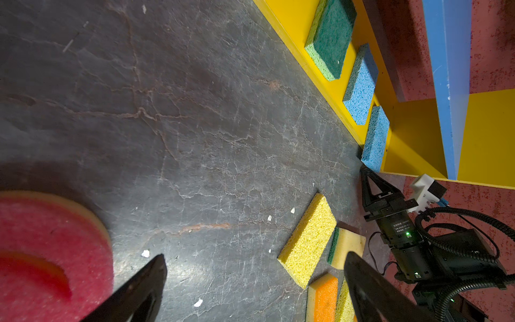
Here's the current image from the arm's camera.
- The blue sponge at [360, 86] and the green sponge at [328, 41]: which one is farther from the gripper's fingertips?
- the blue sponge
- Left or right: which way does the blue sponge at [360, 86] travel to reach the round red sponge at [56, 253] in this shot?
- left
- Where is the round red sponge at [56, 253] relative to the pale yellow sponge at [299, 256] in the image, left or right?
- left
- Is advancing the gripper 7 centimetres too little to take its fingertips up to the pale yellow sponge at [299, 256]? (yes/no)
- yes
